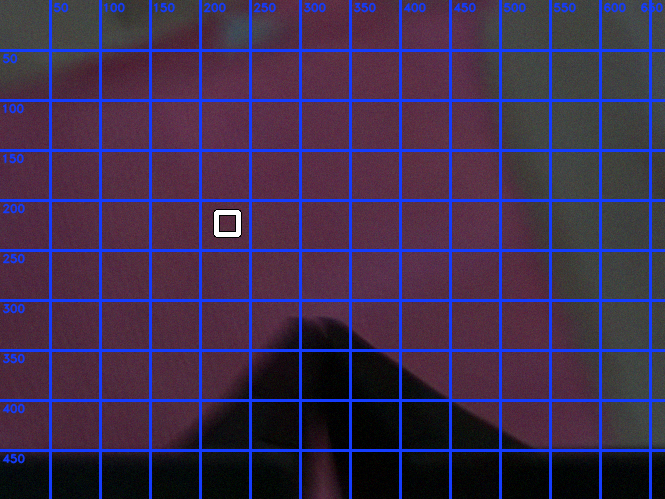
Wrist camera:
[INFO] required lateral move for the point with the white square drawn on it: Left
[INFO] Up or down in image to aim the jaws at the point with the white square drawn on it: Up
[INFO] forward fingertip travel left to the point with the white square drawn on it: 0.05 meters
